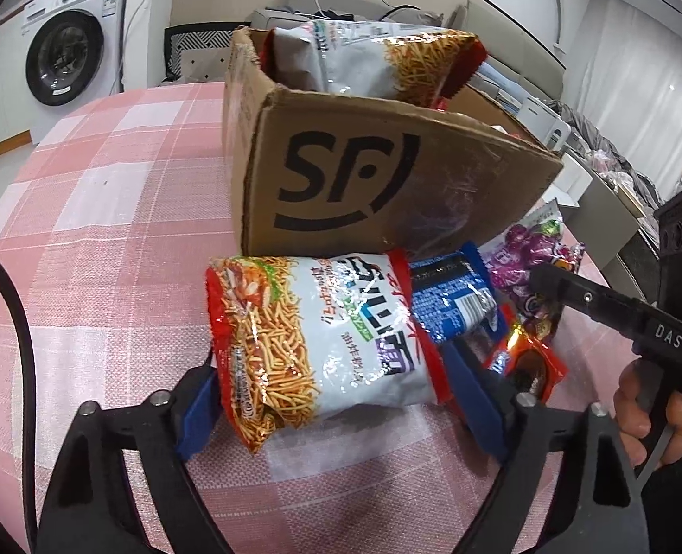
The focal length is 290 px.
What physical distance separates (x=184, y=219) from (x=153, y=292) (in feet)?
0.18

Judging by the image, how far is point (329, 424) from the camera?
0.372 feet

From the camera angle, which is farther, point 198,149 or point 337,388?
point 198,149

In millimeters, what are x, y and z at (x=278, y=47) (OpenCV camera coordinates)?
(-22, -81, 75)

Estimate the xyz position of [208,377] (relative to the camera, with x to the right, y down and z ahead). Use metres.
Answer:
(-0.045, 0.035, 0.085)

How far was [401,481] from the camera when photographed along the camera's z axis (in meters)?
0.10

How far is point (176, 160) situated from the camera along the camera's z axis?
19.0cm

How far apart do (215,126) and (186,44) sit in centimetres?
168.6

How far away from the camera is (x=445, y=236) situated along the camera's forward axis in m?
0.16

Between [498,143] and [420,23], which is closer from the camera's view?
[498,143]

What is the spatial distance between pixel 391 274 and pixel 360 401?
2.33 inches

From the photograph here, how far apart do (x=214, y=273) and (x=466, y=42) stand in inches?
5.41

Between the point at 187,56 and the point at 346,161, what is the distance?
1912 millimetres

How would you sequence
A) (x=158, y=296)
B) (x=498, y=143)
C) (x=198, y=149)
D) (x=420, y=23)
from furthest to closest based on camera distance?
(x=420, y=23)
(x=198, y=149)
(x=158, y=296)
(x=498, y=143)

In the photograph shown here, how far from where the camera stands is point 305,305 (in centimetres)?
10.4

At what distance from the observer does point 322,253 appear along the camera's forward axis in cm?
13.2

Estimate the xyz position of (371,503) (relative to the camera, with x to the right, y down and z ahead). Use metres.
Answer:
(0.013, 0.098, 0.094)

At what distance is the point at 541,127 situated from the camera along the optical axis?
646 mm

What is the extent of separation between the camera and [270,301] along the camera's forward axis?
10.1 cm

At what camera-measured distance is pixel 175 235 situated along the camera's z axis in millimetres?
149

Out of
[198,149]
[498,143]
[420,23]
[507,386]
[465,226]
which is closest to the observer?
[507,386]

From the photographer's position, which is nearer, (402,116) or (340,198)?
(402,116)

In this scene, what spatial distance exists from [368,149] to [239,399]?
0.10m
